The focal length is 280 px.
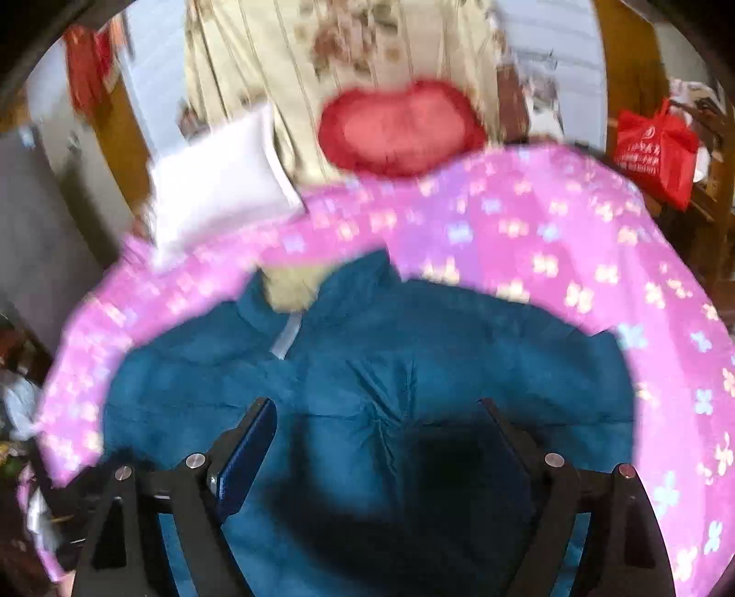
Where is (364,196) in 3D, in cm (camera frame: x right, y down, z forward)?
(-1.2, -28.4, 57.5)

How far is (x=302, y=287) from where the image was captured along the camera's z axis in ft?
1.023

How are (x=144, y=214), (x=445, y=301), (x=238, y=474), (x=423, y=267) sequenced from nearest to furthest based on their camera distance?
(x=238, y=474) → (x=445, y=301) → (x=423, y=267) → (x=144, y=214)

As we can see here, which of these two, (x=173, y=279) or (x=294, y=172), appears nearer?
(x=173, y=279)

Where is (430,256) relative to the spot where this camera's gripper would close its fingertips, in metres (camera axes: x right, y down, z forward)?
(0.075, -0.123, 0.210)

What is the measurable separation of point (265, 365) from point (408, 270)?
19.5cm

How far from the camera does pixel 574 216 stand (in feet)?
1.086

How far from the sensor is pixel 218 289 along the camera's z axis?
40.3 cm

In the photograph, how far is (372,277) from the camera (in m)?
0.263

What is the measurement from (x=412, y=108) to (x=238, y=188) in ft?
1.619

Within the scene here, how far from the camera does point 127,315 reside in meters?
0.448

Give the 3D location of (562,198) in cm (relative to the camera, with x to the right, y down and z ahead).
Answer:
(33.7, -22.3, 37.2)

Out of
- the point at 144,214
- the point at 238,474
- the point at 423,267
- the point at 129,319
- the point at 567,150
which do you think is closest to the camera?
the point at 238,474

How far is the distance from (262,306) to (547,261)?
0.336 metres

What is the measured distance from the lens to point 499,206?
396 mm

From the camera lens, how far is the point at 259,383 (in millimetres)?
219

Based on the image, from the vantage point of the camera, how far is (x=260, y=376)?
8.77 inches

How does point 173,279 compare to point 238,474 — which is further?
point 173,279

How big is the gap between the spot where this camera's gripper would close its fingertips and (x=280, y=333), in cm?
16.1

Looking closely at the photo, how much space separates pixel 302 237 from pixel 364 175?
0.337 meters

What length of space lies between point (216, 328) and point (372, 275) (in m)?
0.179

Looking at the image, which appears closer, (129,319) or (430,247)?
(430,247)

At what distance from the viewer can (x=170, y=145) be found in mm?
766

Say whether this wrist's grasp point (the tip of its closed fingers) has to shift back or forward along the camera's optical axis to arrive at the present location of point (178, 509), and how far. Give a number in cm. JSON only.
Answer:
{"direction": "back", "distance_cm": 8.5}

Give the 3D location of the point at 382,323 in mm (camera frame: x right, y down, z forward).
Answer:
(11, -2, 231)

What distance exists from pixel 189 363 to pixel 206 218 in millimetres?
460

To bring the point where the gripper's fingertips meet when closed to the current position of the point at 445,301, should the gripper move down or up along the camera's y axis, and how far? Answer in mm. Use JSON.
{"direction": "up", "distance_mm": 57}
